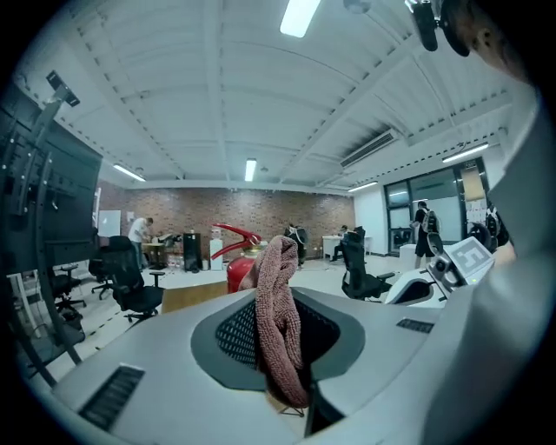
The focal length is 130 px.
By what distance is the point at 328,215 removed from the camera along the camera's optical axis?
15.762ft

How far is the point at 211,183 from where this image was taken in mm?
3805

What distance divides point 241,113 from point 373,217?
5.22m

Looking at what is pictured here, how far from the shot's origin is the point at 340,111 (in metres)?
1.49

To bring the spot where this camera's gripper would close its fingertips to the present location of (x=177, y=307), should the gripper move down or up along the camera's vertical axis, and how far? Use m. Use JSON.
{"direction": "down", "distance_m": 0.474}

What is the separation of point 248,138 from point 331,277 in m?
3.48

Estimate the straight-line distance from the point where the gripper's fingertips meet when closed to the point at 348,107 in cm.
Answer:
223.8

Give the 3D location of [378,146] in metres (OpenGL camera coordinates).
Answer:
(1.927, 1.300, -1.867)

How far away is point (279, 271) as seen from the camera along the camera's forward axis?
0.10 metres

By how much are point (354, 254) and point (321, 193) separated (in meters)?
3.79

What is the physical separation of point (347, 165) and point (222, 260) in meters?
4.06

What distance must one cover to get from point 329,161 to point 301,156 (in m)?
0.87

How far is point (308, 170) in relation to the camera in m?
3.77

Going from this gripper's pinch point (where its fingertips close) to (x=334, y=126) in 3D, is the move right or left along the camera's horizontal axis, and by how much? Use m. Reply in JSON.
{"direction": "right", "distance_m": 0.955}

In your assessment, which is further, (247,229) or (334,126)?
(247,229)

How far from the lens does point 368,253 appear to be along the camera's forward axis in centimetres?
441.0

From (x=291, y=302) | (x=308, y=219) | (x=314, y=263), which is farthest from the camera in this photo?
(x=308, y=219)

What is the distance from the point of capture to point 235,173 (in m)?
3.91

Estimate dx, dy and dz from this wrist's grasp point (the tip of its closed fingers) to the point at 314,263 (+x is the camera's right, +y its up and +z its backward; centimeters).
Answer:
(127.8, -141.7, -376.4)

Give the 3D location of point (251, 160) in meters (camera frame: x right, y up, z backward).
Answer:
(-0.430, 1.095, -2.408)

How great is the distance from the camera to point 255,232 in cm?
403.1

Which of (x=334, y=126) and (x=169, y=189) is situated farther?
(x=169, y=189)

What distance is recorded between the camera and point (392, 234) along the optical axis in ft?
12.31

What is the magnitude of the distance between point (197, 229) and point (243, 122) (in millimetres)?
3131

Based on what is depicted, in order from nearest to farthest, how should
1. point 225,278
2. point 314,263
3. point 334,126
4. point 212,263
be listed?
point 334,126, point 225,278, point 212,263, point 314,263

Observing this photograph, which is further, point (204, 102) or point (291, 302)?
point (204, 102)

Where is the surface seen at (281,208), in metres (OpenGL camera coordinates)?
(0.241, 0.292, -4.347)
